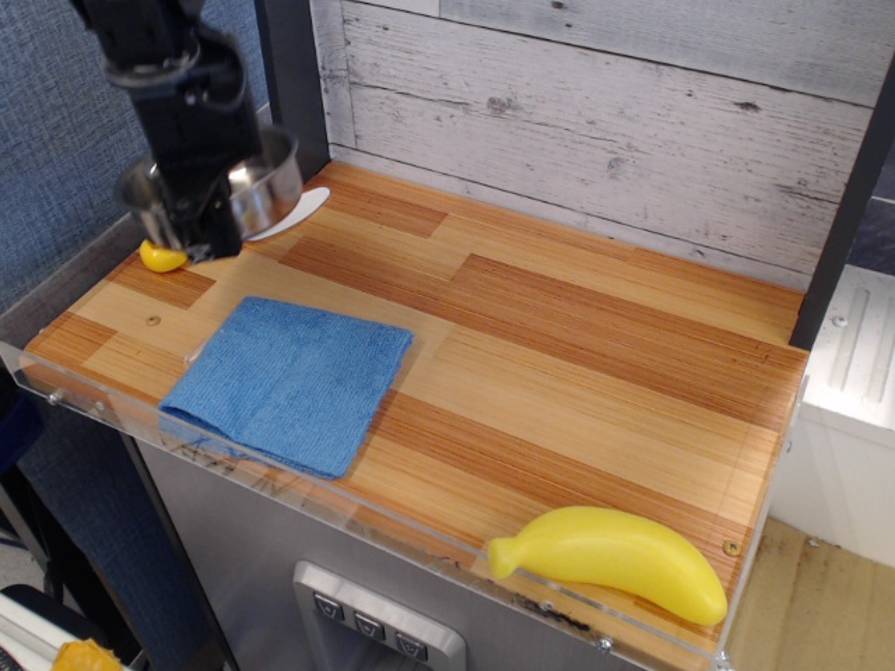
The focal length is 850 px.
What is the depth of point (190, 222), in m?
0.356
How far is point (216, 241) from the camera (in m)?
0.417
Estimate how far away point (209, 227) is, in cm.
37.9
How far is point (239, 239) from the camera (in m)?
0.413
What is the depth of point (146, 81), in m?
0.339
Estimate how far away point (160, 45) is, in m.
0.334
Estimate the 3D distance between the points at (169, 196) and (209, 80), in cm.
5.2
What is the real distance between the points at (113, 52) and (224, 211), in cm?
8.3
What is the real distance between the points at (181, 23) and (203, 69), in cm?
1.9
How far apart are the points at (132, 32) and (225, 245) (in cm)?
11.6
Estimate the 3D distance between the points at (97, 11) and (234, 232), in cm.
11.5
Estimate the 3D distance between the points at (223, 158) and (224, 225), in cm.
3.5
